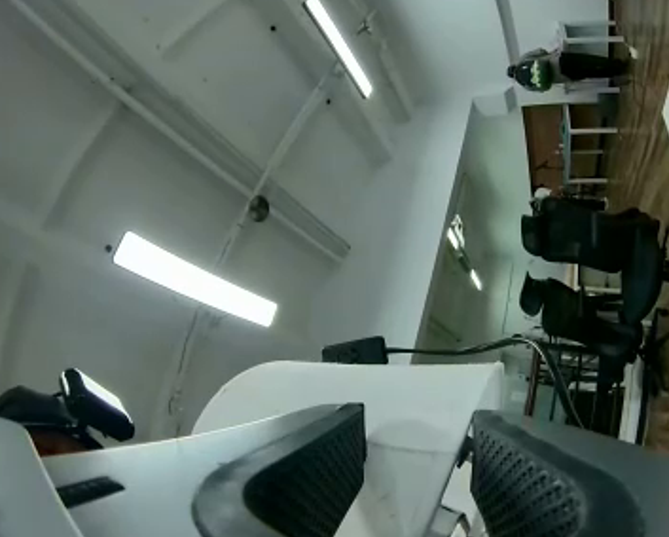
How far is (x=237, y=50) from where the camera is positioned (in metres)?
2.449

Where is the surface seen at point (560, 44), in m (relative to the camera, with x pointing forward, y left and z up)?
(2.197, -2.493, 2.778)

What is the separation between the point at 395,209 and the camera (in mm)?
3696

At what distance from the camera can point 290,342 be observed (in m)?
3.462

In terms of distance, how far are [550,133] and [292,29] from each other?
163.44 inches

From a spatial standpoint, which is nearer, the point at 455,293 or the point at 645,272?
the point at 645,272

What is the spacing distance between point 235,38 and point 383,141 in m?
2.293

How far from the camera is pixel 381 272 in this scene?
3422mm

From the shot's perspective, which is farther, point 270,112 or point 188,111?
point 270,112

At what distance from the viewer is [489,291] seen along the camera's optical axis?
459.7 centimetres

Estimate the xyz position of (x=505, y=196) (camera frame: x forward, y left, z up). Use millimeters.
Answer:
(4870, -3296, 1470)

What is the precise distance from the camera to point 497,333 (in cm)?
431.0

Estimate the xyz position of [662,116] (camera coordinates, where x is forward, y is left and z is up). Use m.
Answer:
(1.121, -2.415, 1.243)

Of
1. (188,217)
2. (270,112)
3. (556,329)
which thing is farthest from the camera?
(270,112)

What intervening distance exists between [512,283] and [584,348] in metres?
2.831

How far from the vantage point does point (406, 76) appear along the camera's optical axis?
3932 mm

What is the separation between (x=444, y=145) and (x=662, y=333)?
347.9 centimetres

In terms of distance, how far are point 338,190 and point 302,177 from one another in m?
0.613

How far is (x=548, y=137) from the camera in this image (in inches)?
144.47

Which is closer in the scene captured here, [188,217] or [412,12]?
[188,217]

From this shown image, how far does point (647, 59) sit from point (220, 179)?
13.284 feet

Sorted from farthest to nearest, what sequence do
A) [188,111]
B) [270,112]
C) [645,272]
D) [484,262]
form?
[484,262] → [270,112] → [188,111] → [645,272]

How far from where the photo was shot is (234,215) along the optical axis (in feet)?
9.232
